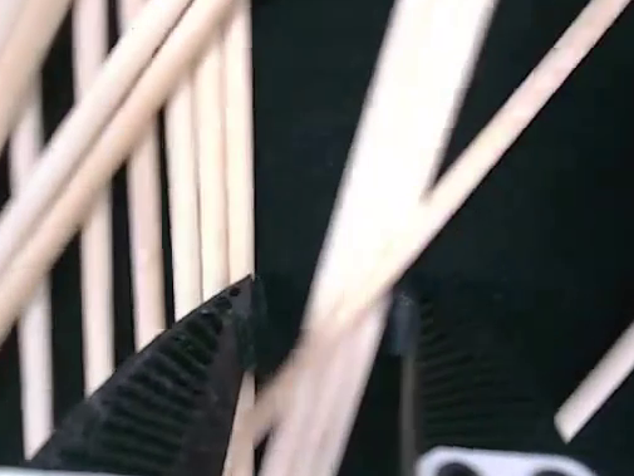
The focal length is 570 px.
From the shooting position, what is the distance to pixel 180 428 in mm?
91

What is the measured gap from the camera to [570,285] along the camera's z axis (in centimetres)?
13.2

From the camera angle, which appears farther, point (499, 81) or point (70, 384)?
point (70, 384)

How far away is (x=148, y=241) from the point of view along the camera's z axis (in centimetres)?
13.1

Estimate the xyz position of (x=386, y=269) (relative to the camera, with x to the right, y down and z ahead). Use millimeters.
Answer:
(16, 7, 132)

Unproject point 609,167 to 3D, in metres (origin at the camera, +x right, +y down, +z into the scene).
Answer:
(0.063, -0.015, 0.125)

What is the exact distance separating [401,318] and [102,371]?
0.246ft

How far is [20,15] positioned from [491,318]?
0.122m

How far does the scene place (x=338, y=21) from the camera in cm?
11.7

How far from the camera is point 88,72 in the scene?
4.75 inches

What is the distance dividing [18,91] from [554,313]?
130mm

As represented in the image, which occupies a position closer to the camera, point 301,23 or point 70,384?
point 301,23

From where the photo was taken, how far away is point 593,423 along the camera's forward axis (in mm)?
141

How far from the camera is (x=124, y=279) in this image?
0.136 m

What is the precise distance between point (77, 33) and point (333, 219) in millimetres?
68

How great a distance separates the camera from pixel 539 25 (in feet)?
0.382

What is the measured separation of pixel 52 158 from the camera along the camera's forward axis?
0.124 meters

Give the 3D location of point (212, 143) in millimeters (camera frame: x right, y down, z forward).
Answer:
(-23, -21, 124)

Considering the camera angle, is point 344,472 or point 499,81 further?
point 344,472

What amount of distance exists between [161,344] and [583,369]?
0.320 ft
